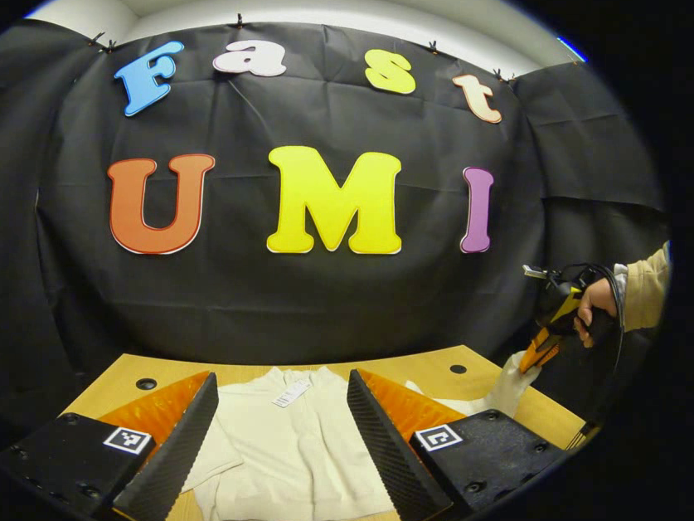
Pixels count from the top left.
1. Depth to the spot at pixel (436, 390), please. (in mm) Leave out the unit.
565
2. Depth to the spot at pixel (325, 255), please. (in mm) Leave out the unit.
646
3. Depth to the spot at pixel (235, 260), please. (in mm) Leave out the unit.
594
